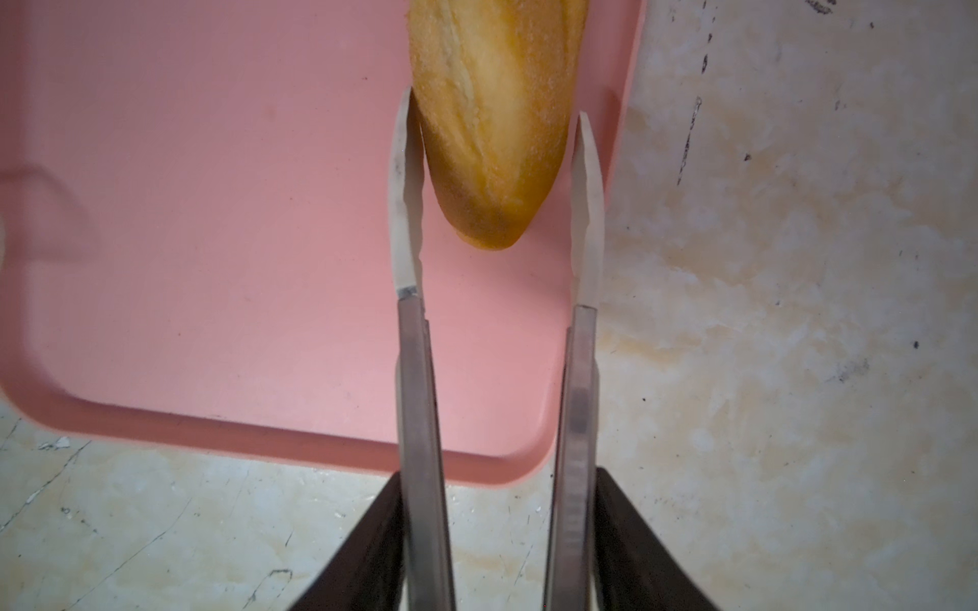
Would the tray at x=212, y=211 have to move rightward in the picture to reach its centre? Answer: yes
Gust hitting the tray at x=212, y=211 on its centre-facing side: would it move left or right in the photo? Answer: left
